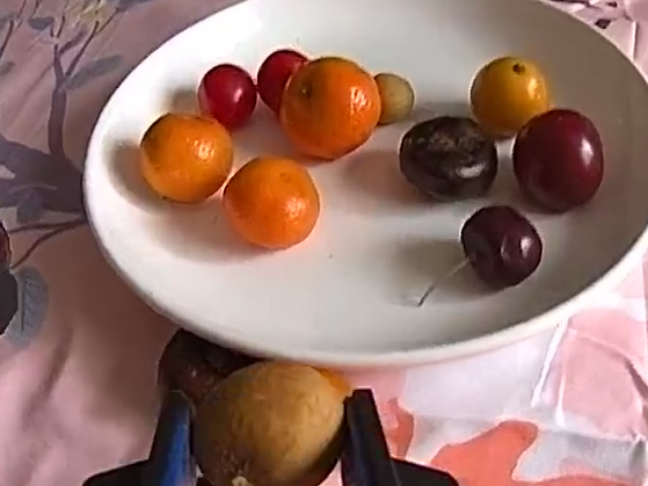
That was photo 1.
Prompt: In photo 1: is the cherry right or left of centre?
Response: right

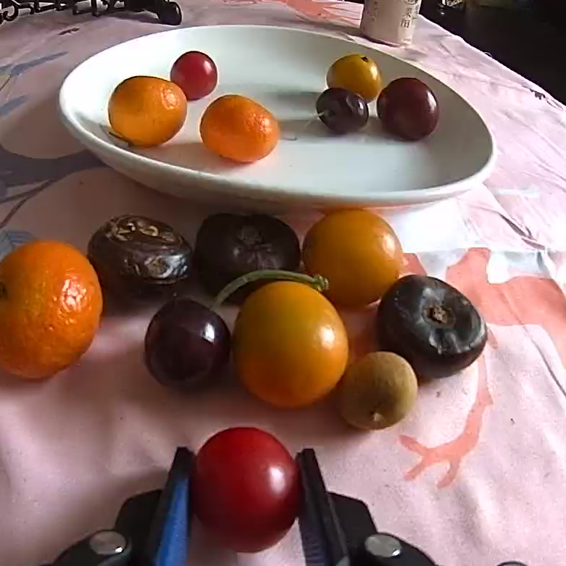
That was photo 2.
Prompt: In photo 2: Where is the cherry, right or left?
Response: left

